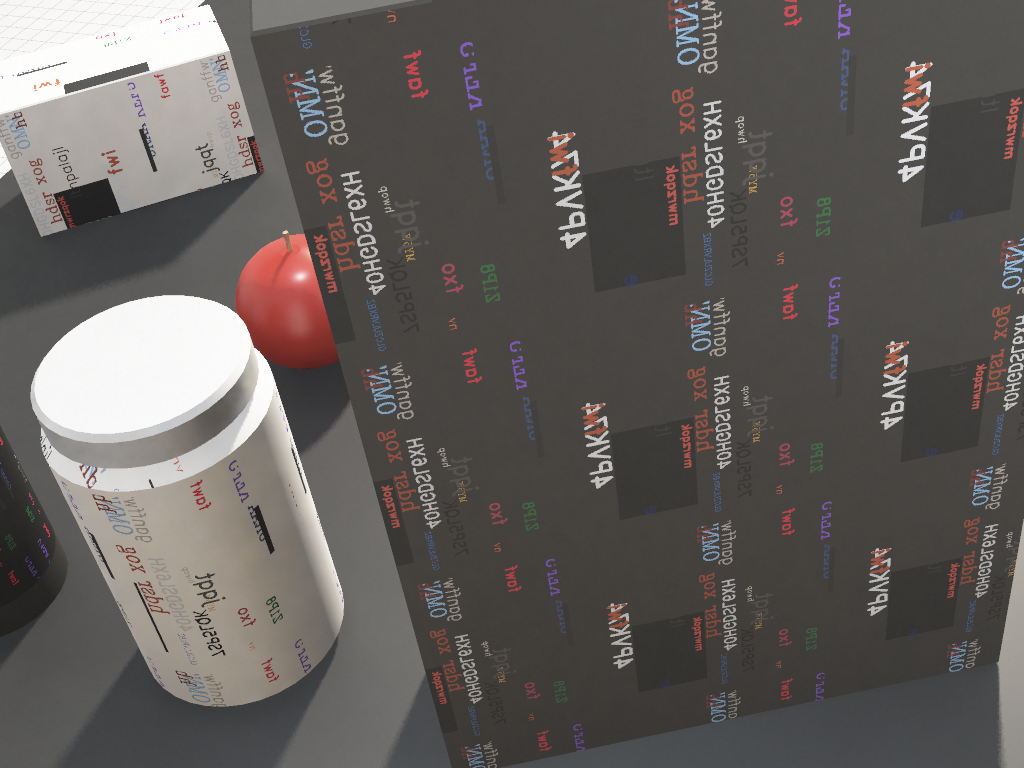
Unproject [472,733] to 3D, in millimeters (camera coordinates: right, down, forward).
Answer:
(-13, 116, 458)

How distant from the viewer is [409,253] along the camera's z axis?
0.33 meters

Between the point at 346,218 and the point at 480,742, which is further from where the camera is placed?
the point at 480,742

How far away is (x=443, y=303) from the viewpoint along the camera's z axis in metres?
0.34

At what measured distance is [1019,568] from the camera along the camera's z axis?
510mm

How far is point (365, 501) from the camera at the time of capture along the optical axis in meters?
0.58

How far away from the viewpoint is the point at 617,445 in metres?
0.38

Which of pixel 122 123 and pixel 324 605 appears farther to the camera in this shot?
pixel 122 123

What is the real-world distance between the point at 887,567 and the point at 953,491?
0.115 feet

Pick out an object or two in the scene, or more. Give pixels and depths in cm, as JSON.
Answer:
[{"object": "box", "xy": [125, 120], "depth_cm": 74.0}]

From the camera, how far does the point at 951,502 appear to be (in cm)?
42.1

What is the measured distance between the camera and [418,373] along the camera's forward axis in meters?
0.35

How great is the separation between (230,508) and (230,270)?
0.30m

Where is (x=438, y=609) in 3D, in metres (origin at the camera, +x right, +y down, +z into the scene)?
(-0.022, 0.068, 0.415)

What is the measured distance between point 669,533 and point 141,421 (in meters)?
0.16

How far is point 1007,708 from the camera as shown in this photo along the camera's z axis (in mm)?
467

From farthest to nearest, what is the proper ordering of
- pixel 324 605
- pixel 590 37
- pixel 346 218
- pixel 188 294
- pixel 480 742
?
1. pixel 188 294
2. pixel 324 605
3. pixel 480 742
4. pixel 346 218
5. pixel 590 37

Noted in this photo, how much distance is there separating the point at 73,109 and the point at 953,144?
52.5 cm
